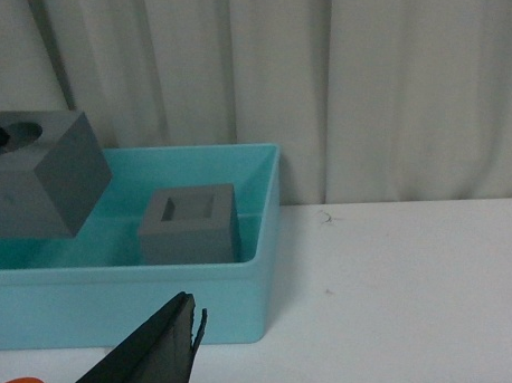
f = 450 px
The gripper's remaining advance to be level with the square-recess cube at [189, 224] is 0.29 m.
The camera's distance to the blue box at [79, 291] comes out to 0.37 m.
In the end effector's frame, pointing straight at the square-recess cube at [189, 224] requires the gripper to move down.
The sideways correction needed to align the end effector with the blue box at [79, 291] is 0.21 m left.
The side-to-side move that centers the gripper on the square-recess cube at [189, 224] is 0.14 m left.
